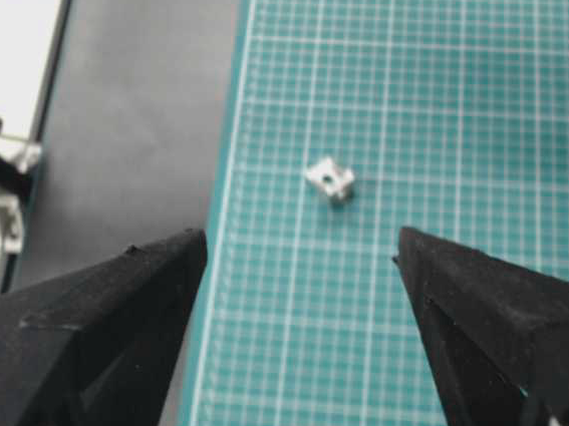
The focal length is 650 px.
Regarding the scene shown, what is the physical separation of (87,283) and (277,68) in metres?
0.337

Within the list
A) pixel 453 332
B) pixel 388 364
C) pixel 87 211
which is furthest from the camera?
pixel 87 211

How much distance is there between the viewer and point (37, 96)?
1.456 ft

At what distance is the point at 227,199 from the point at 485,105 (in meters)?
0.171

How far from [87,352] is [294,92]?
349 millimetres

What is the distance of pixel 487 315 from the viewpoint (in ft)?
0.326

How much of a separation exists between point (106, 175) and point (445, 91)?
8.71 inches

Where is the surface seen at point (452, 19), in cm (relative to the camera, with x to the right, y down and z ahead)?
(10.9, -12.6, 42.6)

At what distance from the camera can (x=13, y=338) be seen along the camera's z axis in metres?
0.084

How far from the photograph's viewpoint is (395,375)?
366mm

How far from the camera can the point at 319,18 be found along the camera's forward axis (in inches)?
17.13

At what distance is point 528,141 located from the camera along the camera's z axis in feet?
1.301

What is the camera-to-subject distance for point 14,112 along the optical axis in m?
0.442

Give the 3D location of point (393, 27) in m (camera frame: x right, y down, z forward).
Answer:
(0.072, -0.122, 0.428)

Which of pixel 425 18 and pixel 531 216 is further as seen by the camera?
pixel 425 18

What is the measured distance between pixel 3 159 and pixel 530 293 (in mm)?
364

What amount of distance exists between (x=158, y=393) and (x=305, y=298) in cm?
26.4

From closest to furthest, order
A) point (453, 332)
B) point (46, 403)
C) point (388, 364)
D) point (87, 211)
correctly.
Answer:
point (46, 403) → point (453, 332) → point (388, 364) → point (87, 211)

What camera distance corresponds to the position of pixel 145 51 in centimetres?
44.1

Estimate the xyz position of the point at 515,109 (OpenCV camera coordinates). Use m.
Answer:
(0.143, -0.064, 0.404)

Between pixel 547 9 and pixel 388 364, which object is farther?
pixel 547 9

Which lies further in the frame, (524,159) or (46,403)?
(524,159)

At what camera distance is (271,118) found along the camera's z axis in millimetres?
416
